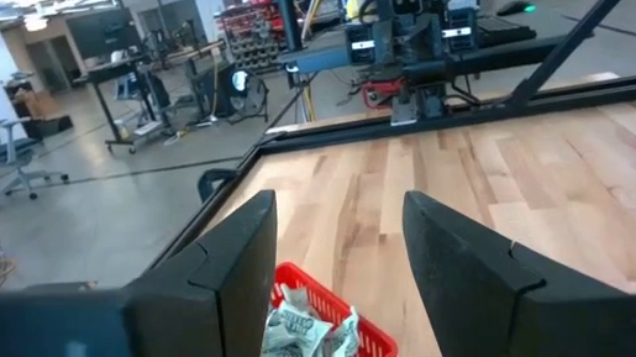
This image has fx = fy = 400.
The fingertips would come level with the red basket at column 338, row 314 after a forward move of 15 cm.
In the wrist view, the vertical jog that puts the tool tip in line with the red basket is 18 cm down.
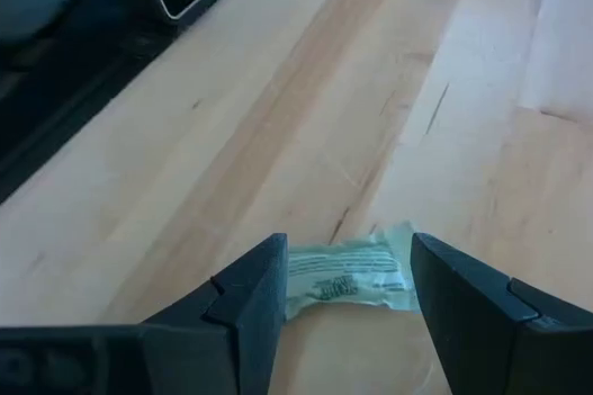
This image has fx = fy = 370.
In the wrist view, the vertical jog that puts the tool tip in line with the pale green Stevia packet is 1 cm down.
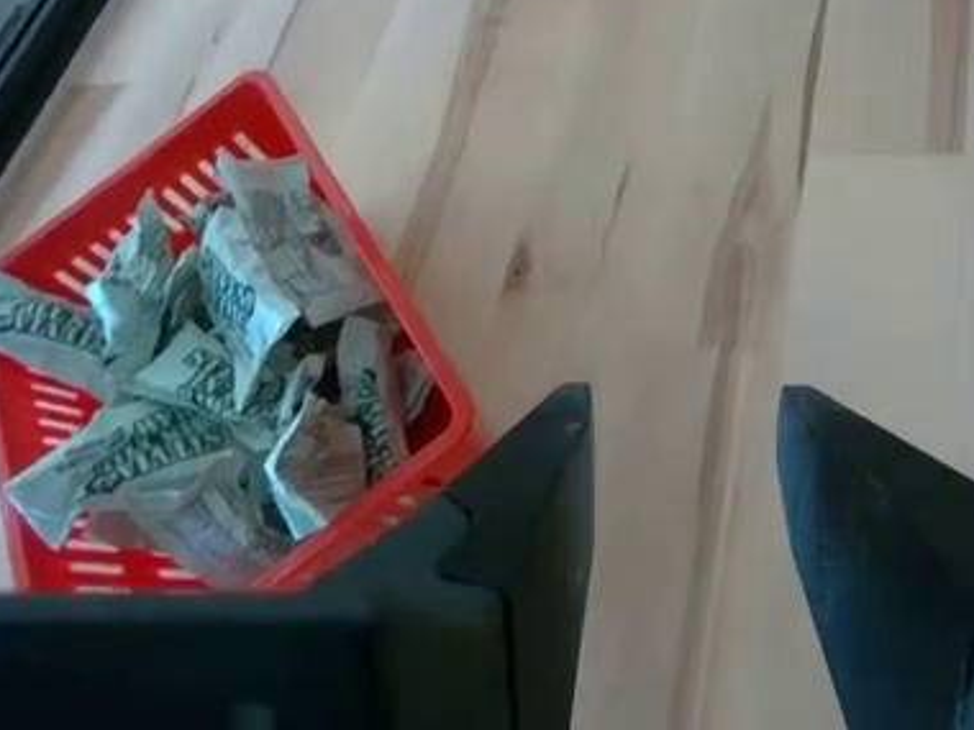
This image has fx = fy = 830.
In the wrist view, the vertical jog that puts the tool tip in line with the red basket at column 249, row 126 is 1 cm up.
